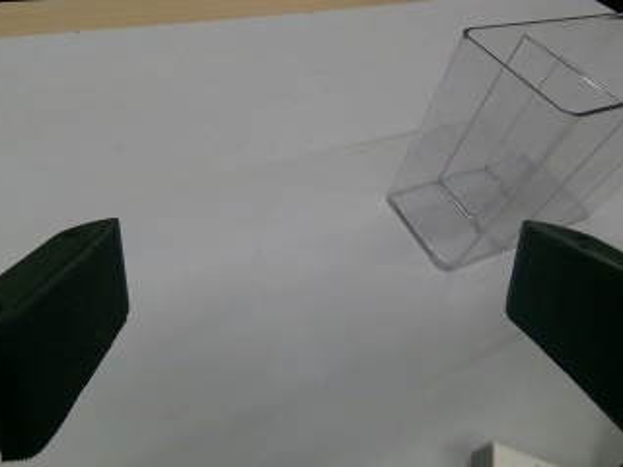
The depth at pixel x=104, y=216 is 210mm.
Looking at pixel x=178, y=251 and pixel x=402, y=183, the camera sits closer to pixel x=178, y=251.
The depth of pixel x=265, y=189 is 243mm.
Seen from the camera, pixel x=411, y=179 lies at a depth of 234mm.
As the crow flies, pixel x=306, y=392 to pixel x=402, y=183 is 126mm.
Seen from the camera, pixel x=259, y=327 lies at a depth of 190mm.
